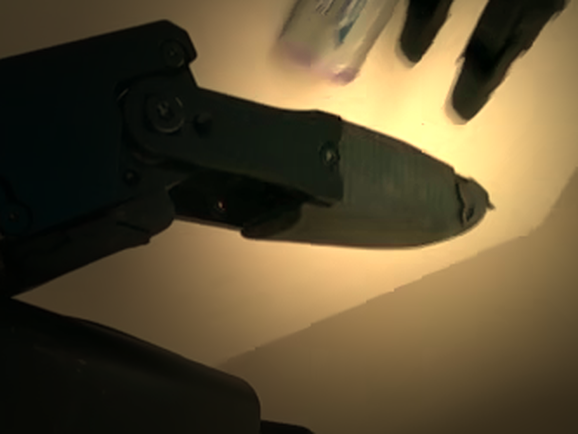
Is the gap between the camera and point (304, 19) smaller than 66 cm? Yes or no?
yes

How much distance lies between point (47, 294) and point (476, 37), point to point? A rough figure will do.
31 cm

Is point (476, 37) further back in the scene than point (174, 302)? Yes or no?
no

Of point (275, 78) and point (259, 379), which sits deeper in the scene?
point (259, 379)

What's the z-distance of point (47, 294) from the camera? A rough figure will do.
45 cm

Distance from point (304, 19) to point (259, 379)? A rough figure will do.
41 cm

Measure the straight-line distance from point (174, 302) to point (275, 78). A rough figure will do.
21 cm

